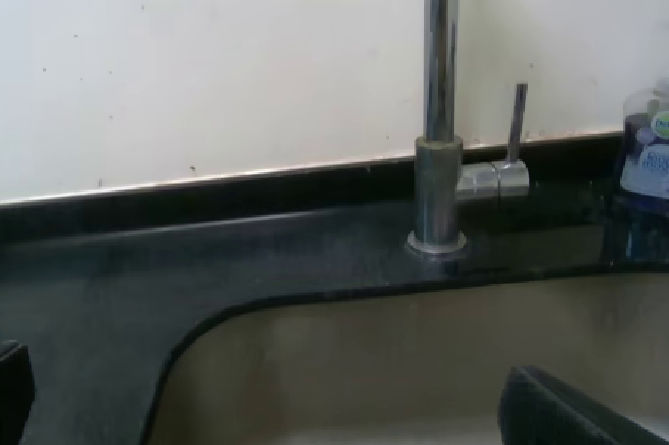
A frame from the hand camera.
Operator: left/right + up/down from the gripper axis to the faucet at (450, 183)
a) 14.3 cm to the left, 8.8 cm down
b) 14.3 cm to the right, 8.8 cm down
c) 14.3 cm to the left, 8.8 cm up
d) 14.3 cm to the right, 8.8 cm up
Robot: b
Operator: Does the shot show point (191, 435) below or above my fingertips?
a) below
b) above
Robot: a
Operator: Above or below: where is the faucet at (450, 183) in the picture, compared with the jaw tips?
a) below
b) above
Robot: b
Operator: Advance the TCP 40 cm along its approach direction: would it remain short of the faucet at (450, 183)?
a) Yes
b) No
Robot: b
